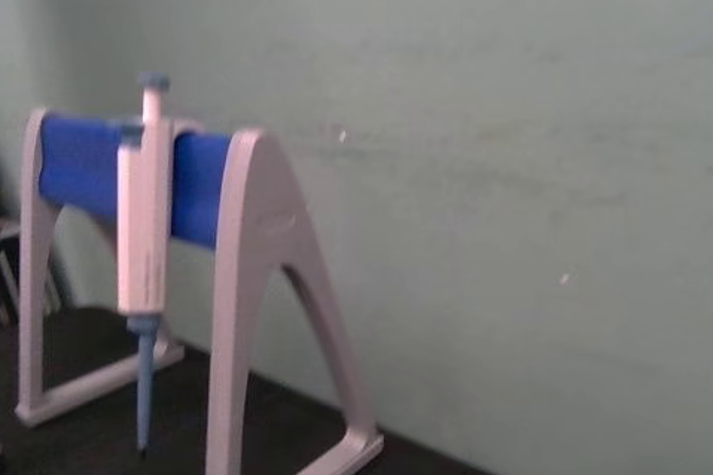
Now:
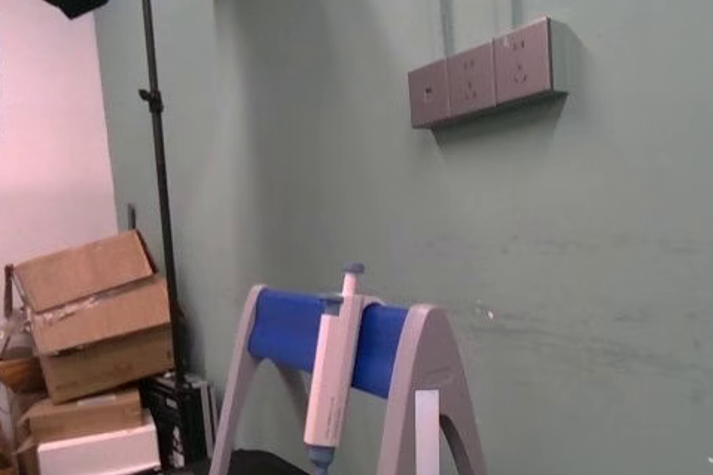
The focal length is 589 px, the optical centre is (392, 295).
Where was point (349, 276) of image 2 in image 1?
[149, 93]
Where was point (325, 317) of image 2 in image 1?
[123, 153]
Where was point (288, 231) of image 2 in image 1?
[91, 38]
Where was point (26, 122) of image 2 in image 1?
out of view
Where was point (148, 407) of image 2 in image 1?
out of view
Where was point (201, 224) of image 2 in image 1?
out of view
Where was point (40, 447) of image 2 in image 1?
out of view
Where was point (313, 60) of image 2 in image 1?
out of view
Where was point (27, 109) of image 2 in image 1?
out of view
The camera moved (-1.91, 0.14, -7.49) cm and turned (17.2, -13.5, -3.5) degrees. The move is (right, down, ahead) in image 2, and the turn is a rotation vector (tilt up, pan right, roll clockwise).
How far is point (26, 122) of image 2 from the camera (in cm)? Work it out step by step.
In image 1: out of view, so can't triangulate
Estimated depth ≈ 224.4 cm
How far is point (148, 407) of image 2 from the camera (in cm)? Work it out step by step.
In image 1: out of view, so can't triangulate
Estimated depth ≈ 183.4 cm
